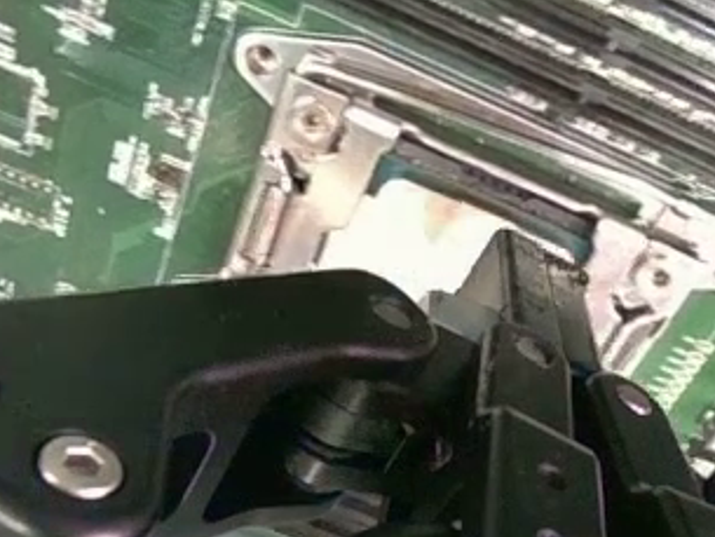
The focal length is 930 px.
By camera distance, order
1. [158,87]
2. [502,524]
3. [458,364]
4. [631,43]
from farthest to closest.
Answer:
[158,87] → [631,43] → [458,364] → [502,524]

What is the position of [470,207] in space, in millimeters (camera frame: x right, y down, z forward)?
(21, -11, 170)

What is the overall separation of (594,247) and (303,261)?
57mm

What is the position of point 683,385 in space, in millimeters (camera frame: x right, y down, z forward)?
(68, 25, 188)

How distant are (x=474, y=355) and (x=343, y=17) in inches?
2.80

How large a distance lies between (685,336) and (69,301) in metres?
0.131

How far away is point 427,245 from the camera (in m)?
0.175

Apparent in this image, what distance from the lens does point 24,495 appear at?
0.070 m

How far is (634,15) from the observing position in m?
0.152

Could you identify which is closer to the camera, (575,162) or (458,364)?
(458,364)

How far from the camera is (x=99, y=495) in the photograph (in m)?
0.072

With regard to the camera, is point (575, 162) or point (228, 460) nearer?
point (228, 460)

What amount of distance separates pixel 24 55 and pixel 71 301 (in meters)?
0.104

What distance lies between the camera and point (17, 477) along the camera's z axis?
0.071 metres

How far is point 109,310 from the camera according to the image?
9.3 cm

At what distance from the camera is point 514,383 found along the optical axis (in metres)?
0.112

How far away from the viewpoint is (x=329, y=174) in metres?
0.173

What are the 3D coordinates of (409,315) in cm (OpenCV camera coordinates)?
(0.7, 0.6, 11.7)

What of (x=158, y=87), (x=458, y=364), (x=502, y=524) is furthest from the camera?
(x=158, y=87)

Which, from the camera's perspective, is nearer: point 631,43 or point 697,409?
point 631,43

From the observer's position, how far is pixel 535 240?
0.171 m

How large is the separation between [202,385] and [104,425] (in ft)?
0.043

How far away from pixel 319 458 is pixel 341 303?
0.061ft
